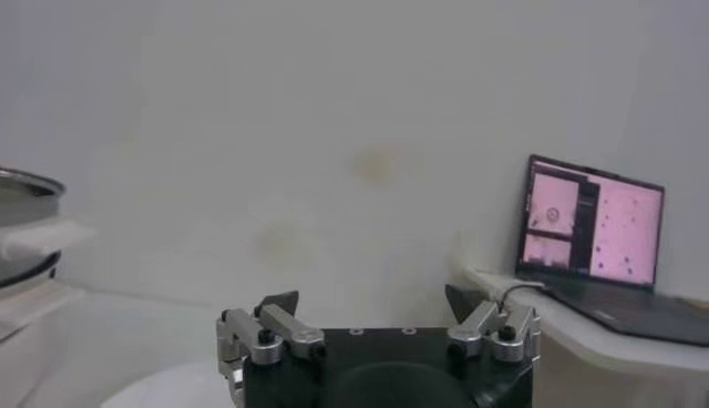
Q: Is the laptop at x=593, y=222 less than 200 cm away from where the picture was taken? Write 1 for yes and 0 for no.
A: 1
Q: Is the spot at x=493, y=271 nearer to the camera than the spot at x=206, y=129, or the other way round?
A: spot at x=206, y=129
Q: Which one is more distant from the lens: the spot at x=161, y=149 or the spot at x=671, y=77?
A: spot at x=671, y=77
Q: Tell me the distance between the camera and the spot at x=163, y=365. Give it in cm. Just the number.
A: 47.7
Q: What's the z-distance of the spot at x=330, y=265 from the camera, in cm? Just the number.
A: 70.6
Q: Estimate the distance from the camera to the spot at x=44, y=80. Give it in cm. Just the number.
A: 58.9
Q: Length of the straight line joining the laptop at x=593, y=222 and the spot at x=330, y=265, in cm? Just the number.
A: 56.8
